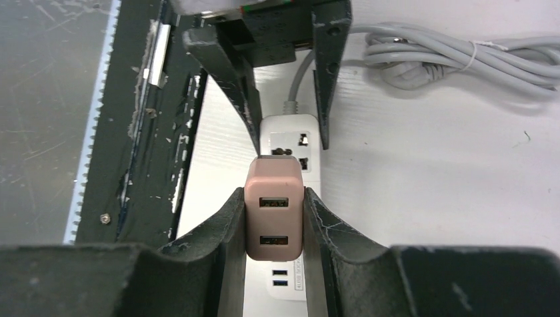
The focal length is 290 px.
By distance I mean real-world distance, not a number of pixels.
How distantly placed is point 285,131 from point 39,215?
1.011 ft

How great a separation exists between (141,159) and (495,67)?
0.341 metres

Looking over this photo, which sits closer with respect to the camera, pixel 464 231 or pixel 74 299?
pixel 74 299

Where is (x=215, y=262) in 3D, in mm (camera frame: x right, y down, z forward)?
(-15, 23, 64)

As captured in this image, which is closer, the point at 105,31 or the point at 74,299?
the point at 74,299

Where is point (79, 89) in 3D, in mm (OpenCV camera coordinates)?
(-232, -80, 330)

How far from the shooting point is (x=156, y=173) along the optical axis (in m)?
0.307

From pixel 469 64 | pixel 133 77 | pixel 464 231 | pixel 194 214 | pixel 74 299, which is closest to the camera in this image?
pixel 74 299

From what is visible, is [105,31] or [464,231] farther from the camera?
[105,31]

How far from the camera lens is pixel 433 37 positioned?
22.9 centimetres

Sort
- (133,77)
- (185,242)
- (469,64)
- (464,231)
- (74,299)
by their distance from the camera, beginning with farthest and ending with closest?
(133,77)
(464,231)
(469,64)
(185,242)
(74,299)

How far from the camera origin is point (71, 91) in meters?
0.332

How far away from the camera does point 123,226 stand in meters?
0.308

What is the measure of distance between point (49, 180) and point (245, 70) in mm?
282

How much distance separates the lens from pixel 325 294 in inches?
2.65

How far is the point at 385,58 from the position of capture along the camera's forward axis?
0.239 meters

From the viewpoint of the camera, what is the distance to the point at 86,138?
32.4 cm

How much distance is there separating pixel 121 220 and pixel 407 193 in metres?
0.292

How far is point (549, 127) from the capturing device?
9.76 inches

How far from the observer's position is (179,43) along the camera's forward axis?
0.315 m

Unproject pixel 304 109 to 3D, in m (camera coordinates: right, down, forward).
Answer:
(0.024, -0.049, 0.286)

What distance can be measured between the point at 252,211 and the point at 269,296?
0.191m

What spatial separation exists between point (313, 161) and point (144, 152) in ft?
0.623
